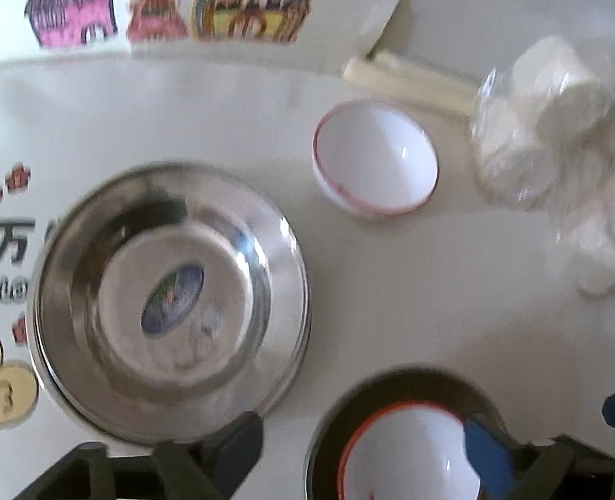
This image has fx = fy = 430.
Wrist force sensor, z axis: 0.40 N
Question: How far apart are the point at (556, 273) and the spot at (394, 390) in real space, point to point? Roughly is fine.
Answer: around 211 millimeters

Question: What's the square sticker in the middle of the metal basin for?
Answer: The sticker is oval, not square; its purpose isn't clear

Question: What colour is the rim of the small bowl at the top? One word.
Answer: Red

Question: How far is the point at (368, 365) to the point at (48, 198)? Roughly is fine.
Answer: around 247 millimeters

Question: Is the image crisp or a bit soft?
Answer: A bit soft and blurry

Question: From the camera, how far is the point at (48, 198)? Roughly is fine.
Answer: around 258 millimeters

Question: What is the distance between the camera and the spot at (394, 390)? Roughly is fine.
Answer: around 212 millimeters

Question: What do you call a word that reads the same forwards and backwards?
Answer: It's called a palindrome.

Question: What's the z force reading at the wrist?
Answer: 0.40 N

